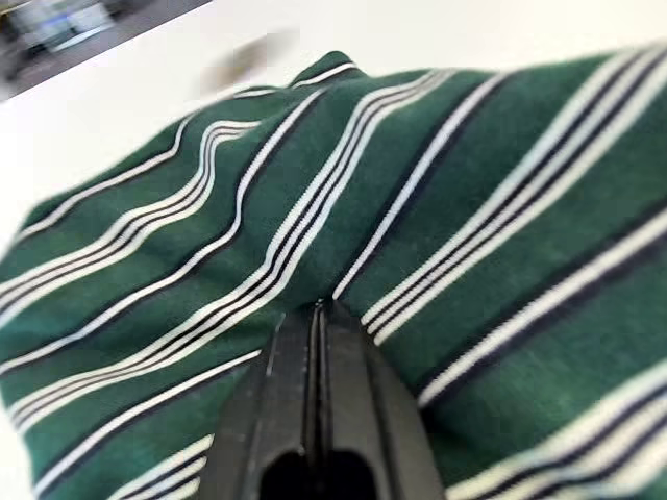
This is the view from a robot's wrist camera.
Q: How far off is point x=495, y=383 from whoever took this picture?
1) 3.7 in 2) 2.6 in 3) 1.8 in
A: 2)
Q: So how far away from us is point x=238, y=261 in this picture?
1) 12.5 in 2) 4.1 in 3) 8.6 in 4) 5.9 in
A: 2)
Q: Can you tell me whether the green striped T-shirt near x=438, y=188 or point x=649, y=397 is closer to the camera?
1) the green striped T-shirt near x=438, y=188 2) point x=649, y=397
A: 2)
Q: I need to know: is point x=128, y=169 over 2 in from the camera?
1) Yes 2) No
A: 1)
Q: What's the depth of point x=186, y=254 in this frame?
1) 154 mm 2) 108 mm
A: 2)
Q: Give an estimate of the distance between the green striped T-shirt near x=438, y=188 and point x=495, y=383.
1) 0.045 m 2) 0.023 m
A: 1)
